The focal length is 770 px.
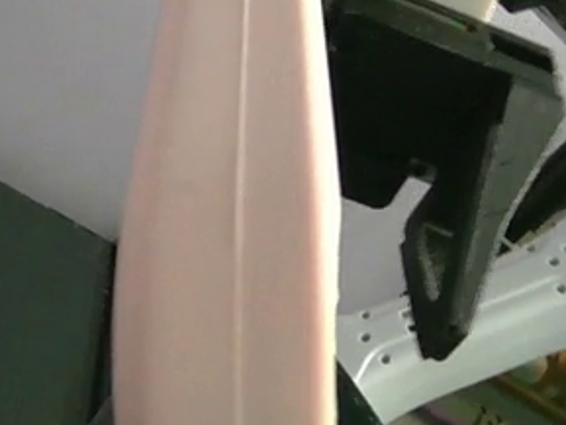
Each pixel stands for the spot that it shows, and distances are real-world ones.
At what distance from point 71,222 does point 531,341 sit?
1.352 feet

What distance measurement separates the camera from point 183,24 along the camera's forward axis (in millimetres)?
74

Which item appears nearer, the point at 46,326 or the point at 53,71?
the point at 46,326

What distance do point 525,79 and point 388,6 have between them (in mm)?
44

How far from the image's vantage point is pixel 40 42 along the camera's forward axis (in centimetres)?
65.8

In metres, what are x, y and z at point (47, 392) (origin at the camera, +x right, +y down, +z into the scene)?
(-0.161, 0.122, 0.533)

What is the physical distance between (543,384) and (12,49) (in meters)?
3.207

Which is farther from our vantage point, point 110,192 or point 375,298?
point 375,298

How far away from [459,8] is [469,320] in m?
0.099

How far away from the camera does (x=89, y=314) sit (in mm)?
619

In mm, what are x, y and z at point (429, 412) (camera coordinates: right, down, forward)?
(159, 216, 887)

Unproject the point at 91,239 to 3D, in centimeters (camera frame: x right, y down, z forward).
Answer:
(-17.4, 2.4, 69.2)

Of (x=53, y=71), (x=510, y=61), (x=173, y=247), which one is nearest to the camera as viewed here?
(x=173, y=247)

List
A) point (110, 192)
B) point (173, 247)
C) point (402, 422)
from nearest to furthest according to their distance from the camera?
point (173, 247) → point (110, 192) → point (402, 422)

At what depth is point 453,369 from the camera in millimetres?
458

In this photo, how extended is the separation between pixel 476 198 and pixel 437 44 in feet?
0.152

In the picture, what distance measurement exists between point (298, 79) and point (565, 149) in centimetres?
73.6

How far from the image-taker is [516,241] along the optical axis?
0.795 meters

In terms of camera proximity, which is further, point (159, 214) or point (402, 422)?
point (402, 422)

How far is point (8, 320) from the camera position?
0.552 m

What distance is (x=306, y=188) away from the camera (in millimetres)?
63

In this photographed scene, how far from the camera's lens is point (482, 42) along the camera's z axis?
0.227 m

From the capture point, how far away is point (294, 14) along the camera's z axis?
0.243 feet
